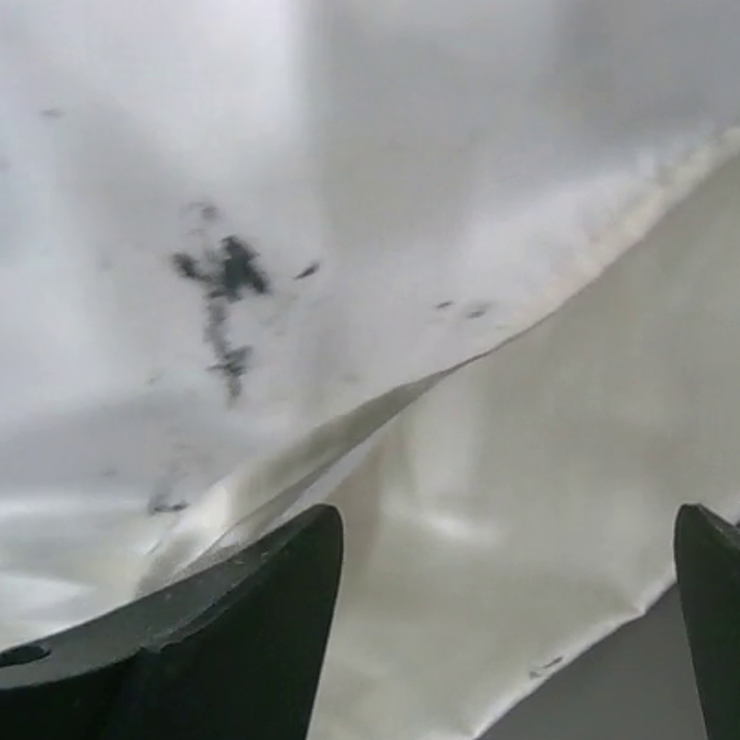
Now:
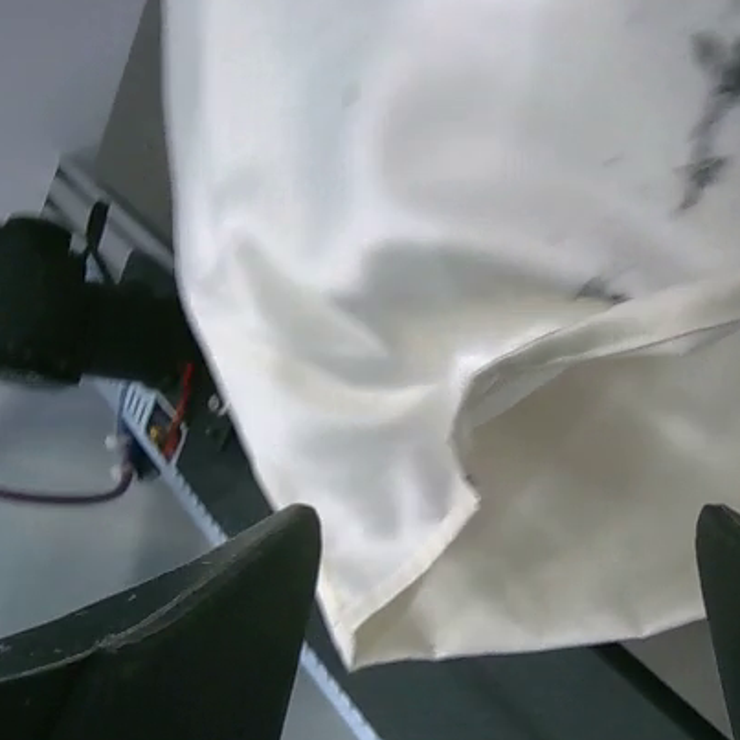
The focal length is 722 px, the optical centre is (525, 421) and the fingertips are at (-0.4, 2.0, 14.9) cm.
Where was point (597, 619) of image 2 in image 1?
[430, 737]
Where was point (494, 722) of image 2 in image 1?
out of view
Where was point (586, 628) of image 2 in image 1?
out of view
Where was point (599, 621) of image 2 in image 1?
[433, 738]
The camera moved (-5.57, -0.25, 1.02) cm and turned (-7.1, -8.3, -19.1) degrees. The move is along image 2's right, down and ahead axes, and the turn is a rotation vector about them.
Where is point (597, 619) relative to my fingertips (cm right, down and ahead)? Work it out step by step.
In image 1: (430, 737)
Lens distortion: small
Corrected for the turn = (430, 737) rotated by (7.1, 8.3, 19.1) degrees = (457, 604)
Shift in x = 457 − 597 = -140 px
Pixels from centre = 457 − 525 = -68 px
Depth = (focal length × move right − pixels from centre × move ahead) ÷ shift = (722 × (-5.57) − (-68) × 1.02) ÷ (-140) = (-4021.54 − (-69.36)) ÷ (-140) = -3952.18 ÷ (-140) = 28.2 cm
Right of the camera = (x − centre x) × depth ÷ focal length = (597 − 525) × 28.2 ÷ 722 = 2.8 cm
Down from the camera = (y − centre y) × depth ÷ focal length = (619 − 421) × 28.2 ÷ 722 = 7.7 cm
Offset = (right, down, depth) − fingertips = (2.8, 7.7, 28.2) − (-0.4, 2.0, 14.9) = (3.2, 5.7, 13.3) cm
Between the fingers? no
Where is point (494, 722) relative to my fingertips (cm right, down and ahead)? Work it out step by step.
In image 1: out of view, so can't triangulate
Depth by eye ≈ 31.6 cm
Right of the camera = (x − centre x) × depth ÷ focal length = (494 − 525) × 31.6 ÷ 722 = -1.4 cm
Down from the camera = (y − centre y) × depth ÷ focal length = (722 − 421) × 31.6 ÷ 722 = 13.2 cm
Offset = (right, down, depth) − fingertips = (-1.4, 13.2, 31.6) − (-0.4, 2.0, 14.9) = (-1.0, 11.2, 16.7) cm
Between the fingers? no
